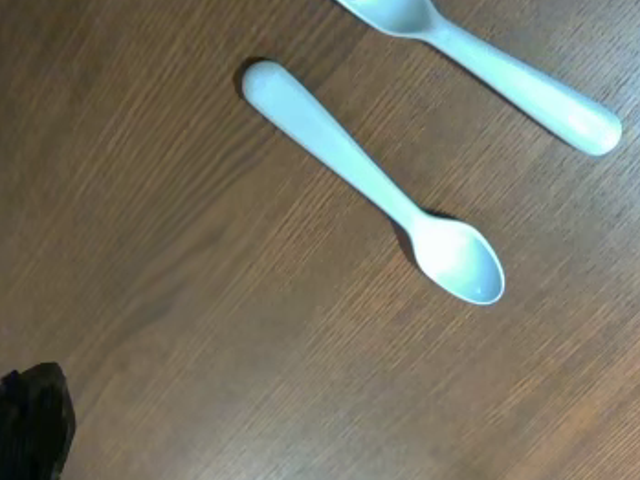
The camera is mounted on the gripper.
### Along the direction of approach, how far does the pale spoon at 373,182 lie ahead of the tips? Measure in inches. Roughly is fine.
7 in

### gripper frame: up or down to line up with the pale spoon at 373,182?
down

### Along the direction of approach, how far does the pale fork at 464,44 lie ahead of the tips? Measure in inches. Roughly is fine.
7 in

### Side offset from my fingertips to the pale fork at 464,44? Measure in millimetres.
right: 45 mm

